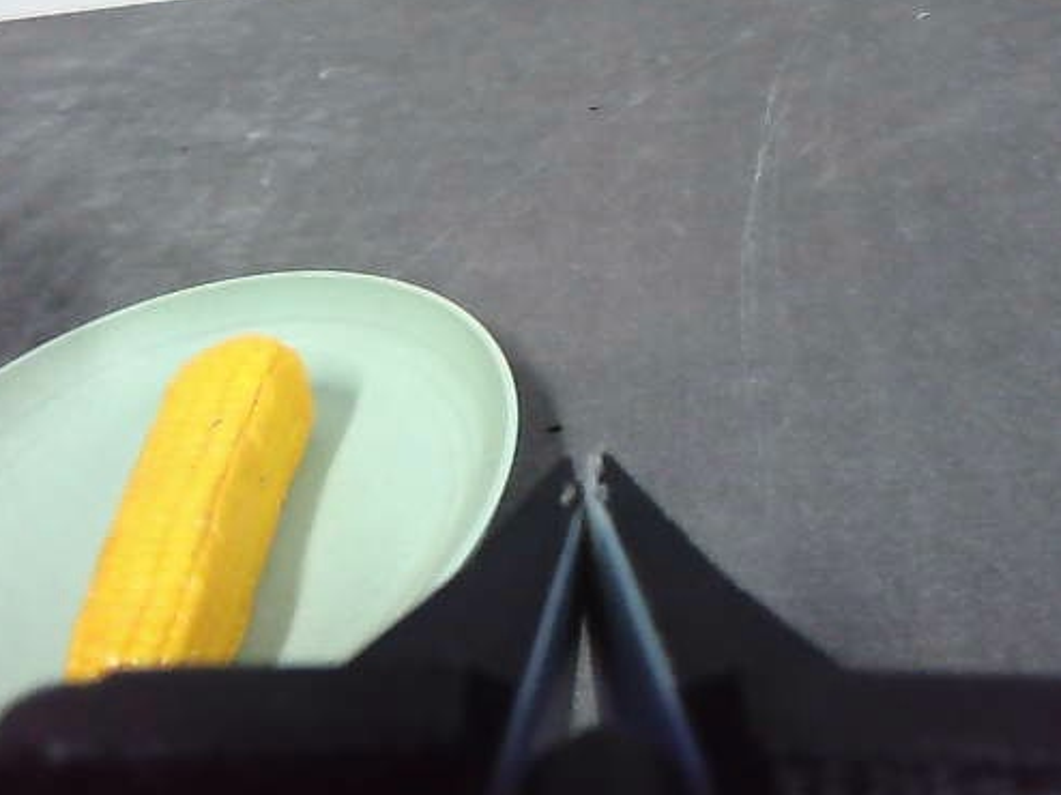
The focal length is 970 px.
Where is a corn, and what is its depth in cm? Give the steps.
Pixel: (185, 553)
Opposite edges: (126, 493), (270, 544)
Size in pixels = √((270 - 126)² + (544 - 493)²) = 153 px
True size ≈ 4.0 cm
Distance = focal length · true size / size in pixels = 970 · 4.0 / 153 = 25.4 cm
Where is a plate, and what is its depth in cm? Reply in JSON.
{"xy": [3, 488], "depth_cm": 31.5}
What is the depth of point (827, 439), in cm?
29.4
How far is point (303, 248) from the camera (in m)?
0.434
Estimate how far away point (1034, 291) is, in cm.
33.9
